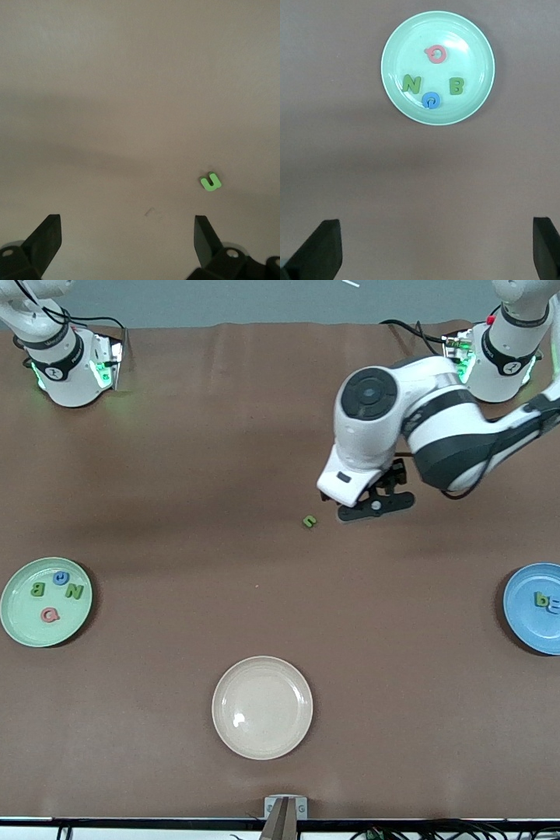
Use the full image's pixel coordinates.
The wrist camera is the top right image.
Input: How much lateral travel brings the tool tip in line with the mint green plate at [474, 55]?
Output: 4.3 centimeters right
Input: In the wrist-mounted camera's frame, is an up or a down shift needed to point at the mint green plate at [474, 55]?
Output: up
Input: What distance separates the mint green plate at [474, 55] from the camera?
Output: 57.9 centimeters
